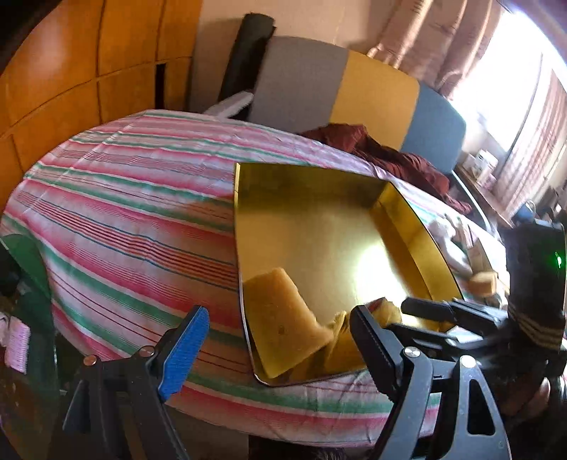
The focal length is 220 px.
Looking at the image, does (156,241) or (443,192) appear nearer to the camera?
(156,241)

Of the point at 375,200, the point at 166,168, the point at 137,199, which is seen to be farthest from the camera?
the point at 375,200

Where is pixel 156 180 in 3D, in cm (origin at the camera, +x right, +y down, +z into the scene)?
(-19.8, -10.8, 30.3)

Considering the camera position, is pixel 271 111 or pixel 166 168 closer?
pixel 166 168

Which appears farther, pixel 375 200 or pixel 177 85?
pixel 177 85

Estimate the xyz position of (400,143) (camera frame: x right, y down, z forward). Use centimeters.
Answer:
(58.8, -50.0, 84.7)

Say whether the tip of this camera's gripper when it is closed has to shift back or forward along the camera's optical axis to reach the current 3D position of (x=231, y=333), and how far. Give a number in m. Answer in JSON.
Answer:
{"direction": "forward", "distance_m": 0.059}

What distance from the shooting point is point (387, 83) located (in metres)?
0.696

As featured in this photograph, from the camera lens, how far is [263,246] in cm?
26.2

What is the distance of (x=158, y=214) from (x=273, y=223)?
0.159 m

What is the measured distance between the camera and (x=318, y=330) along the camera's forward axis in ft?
0.492

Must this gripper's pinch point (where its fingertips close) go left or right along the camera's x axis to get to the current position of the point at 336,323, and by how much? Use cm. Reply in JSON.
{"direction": "right", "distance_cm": 4.7}

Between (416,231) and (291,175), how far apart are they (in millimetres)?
214

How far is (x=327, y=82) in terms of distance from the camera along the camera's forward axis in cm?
74.8

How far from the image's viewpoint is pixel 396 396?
5.5 cm

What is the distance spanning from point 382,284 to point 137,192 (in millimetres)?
379

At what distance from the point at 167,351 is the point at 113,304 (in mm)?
163

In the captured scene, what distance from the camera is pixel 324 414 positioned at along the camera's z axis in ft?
0.506

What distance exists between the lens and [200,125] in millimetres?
461

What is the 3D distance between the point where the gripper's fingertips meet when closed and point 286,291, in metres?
0.032

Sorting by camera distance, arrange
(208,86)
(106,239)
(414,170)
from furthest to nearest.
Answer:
1. (208,86)
2. (414,170)
3. (106,239)

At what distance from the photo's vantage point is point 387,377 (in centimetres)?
6.5

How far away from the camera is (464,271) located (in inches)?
12.39

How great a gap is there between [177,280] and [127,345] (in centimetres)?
8.9

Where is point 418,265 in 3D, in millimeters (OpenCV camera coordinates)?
(217, 27, 290)

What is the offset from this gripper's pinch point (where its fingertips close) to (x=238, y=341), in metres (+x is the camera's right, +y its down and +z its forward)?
(-0.037, 0.052, 0.055)

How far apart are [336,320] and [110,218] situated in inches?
12.17
